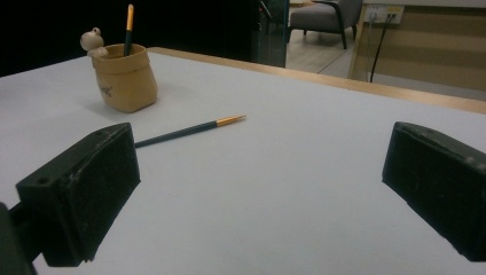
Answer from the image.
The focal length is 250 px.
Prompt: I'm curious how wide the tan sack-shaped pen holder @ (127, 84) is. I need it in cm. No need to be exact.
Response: 7

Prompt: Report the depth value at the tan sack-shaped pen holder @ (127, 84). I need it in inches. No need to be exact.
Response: 13

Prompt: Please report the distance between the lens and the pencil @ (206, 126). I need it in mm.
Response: 305

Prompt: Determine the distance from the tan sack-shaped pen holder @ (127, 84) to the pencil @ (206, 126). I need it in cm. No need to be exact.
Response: 13

